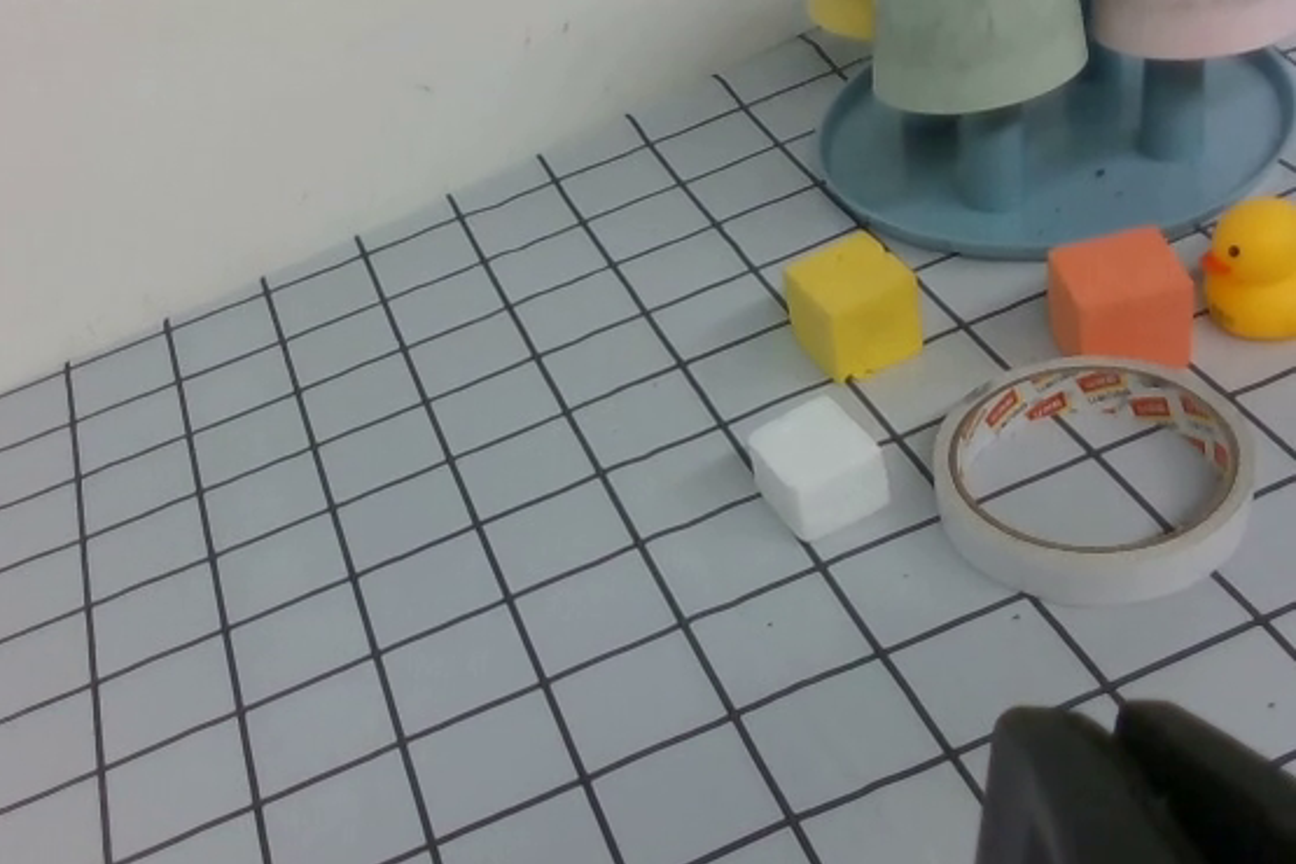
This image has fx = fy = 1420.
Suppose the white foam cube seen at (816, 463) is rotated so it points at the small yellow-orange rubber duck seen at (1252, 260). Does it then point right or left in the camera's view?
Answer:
Right
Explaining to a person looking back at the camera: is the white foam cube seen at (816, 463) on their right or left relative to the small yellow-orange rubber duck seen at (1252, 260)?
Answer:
Right
